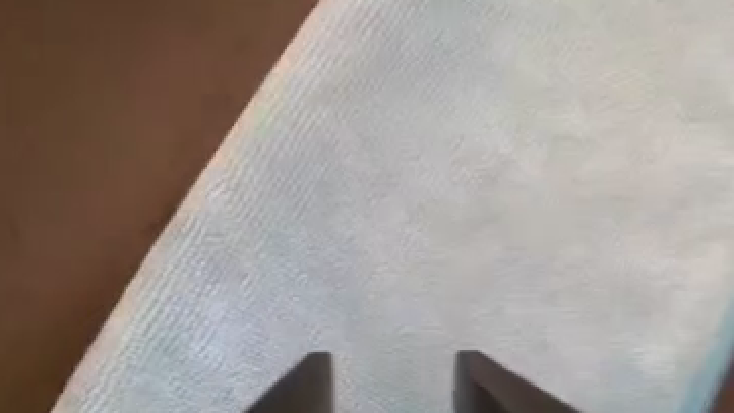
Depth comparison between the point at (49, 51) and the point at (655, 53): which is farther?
The point at (655, 53)
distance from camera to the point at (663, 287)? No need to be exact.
About 20 centimeters
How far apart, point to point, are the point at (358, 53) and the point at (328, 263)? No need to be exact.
About 6 centimeters
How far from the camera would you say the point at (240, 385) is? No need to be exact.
About 17 centimeters
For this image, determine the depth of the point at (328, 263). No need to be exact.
About 17 centimeters
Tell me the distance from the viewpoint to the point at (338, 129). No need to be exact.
About 18 centimeters
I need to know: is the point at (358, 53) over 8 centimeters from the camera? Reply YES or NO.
YES
